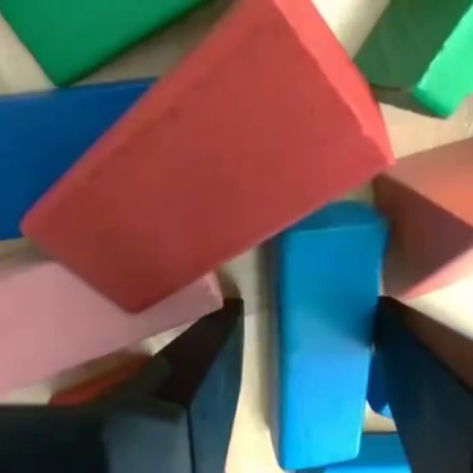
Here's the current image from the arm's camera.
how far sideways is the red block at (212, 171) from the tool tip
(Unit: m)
left 0.019 meters
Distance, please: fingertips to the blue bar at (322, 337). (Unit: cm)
about 0.9 centimeters
